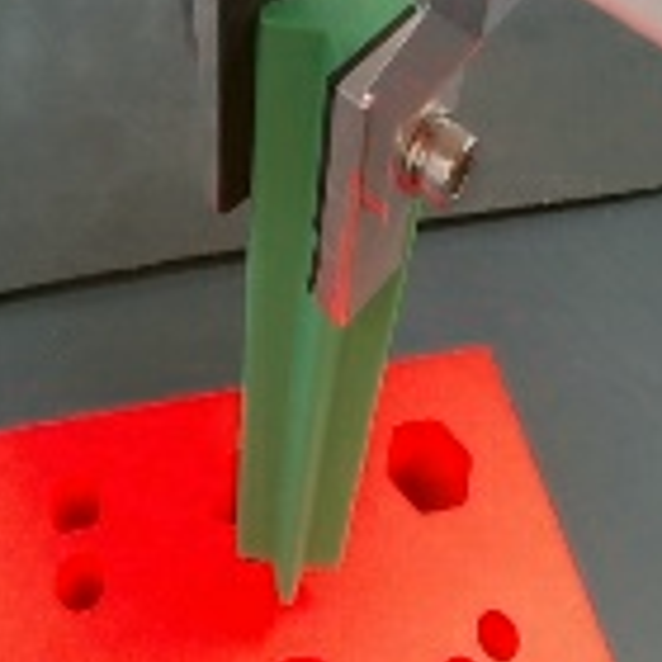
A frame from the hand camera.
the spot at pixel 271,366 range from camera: 7.0 inches
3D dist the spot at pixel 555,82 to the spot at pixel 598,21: 1.3 inches
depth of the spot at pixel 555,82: 17.6 inches
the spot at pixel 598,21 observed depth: 17.5 inches
